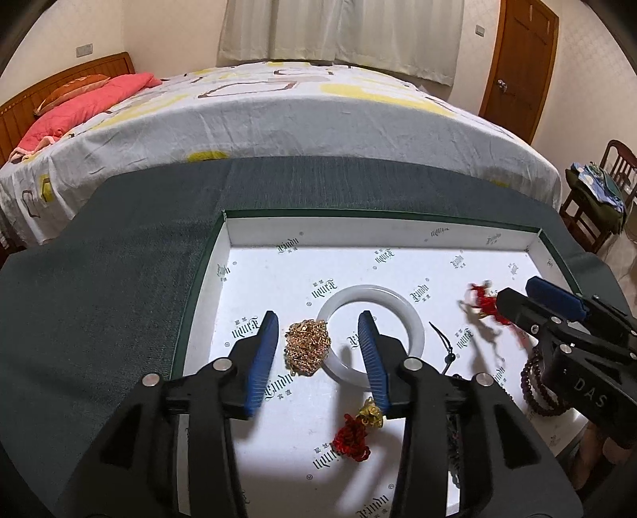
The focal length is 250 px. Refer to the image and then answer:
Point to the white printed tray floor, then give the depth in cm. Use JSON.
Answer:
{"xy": [279, 458], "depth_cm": 9.3}

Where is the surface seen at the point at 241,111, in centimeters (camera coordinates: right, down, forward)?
(-12.5, -23.5, 33.0)

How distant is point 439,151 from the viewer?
36.4 cm

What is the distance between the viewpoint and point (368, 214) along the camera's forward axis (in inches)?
7.07

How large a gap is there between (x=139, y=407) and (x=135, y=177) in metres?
0.40

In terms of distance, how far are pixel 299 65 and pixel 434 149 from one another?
120.6cm

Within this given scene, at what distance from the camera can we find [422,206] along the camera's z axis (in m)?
0.28

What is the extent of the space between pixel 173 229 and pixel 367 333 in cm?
19.7

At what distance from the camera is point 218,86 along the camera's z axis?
0.50 m

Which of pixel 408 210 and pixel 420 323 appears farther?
pixel 408 210

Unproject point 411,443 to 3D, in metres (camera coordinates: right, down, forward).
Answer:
(0.022, 0.045, 0.043)

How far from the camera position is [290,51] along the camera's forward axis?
1170mm

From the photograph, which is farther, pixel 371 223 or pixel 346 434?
pixel 371 223

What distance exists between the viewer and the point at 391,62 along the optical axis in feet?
3.94

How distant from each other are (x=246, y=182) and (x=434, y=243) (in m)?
0.23

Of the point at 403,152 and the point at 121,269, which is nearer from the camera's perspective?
the point at 121,269

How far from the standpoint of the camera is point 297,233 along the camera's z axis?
18.6 centimetres

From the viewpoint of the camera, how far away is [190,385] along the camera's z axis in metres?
0.06
